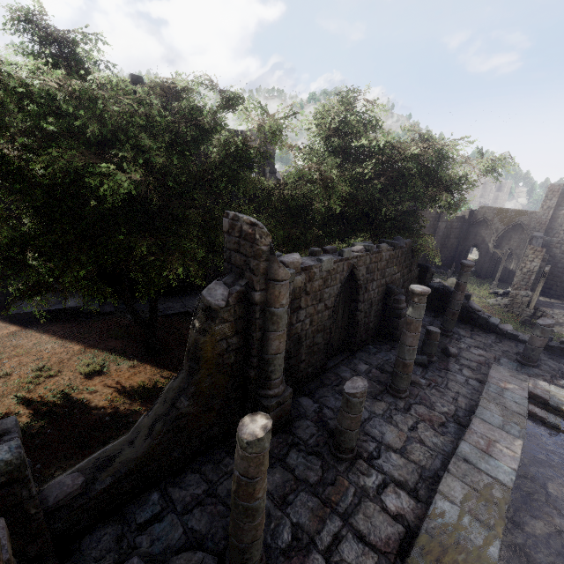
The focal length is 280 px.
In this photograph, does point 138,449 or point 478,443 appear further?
point 478,443

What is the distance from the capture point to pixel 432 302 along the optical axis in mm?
17625

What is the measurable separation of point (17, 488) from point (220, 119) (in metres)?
10.1

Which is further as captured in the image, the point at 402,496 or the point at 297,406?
the point at 297,406

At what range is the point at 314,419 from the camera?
28.4ft

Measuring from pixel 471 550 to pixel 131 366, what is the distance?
12.1m

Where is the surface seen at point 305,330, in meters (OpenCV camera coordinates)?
(0.75, 1.57, 9.08)

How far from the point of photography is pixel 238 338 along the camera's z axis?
6.86 m

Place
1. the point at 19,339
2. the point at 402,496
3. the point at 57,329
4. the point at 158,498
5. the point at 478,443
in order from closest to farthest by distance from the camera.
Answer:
the point at 158,498 → the point at 402,496 → the point at 478,443 → the point at 19,339 → the point at 57,329

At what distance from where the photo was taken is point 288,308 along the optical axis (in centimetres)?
753

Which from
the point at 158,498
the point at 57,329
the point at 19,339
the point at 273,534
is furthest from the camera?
the point at 57,329

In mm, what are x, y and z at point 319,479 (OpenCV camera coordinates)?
(915, 4834, 6891)

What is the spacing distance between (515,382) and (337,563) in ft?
32.3

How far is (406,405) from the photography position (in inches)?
373

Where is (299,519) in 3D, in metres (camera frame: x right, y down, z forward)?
(0.37, 5.09, 6.05)

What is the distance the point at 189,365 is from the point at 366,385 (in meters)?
4.31

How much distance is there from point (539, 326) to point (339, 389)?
9.66 meters

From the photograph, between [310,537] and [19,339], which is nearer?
[310,537]

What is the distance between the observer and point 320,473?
23.1ft

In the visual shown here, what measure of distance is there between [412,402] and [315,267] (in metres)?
5.83

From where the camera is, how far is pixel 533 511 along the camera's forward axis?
6.84m

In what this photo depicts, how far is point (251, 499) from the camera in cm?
432

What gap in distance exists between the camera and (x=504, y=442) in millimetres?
7953
